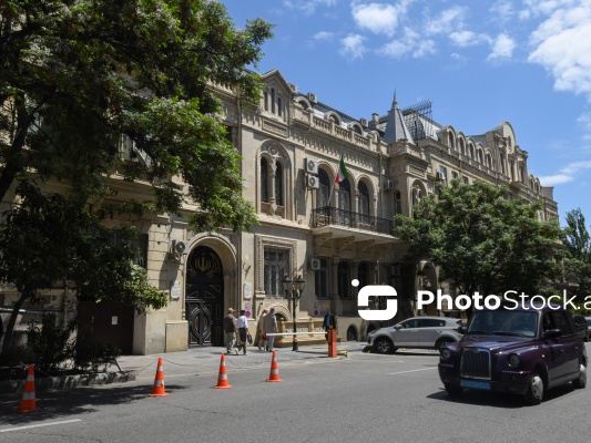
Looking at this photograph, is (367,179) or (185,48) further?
(367,179)

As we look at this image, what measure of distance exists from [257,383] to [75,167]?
236 inches

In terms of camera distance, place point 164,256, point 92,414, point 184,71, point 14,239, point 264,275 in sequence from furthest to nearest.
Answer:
point 264,275 > point 164,256 > point 184,71 > point 14,239 > point 92,414

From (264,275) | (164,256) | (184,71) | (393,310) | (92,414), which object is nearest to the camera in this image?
(92,414)

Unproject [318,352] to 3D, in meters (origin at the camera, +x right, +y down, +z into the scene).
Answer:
(0.89, 4.99, 19.83)

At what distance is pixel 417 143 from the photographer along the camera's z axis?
113 ft

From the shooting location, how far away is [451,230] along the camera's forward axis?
2708 centimetres

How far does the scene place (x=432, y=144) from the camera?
1344 inches

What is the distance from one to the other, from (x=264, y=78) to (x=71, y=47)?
14.6 m

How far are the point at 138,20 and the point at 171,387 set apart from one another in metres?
7.50

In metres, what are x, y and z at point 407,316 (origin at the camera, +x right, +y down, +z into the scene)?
(6.43, 5.44, 29.87)

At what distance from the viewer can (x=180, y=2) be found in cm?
1151

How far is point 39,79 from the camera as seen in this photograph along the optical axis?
10419 millimetres

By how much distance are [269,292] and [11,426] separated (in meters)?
16.1

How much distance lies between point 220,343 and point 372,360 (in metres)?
6.82

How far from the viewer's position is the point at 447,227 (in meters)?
27.2

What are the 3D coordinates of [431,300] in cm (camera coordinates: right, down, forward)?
(811, 471, 3094)

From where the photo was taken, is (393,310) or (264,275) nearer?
(264,275)

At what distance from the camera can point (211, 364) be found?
1565 centimetres

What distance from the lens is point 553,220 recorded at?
91.9 feet

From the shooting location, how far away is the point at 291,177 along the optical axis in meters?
24.7

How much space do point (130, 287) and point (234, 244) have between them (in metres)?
10.6
